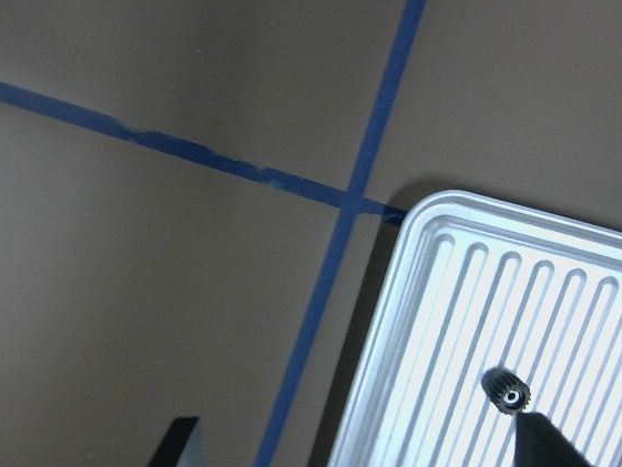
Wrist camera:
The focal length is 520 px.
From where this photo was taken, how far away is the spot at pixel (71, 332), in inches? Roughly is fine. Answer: 12 in.
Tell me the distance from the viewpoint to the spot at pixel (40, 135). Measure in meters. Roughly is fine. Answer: 0.28 m.
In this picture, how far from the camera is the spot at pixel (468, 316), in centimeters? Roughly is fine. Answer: 30 cm.
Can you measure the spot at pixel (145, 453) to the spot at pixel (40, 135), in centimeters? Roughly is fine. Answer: 19 cm.
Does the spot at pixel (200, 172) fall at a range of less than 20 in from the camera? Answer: Yes.
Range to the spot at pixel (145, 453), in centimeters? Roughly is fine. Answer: 31 cm.
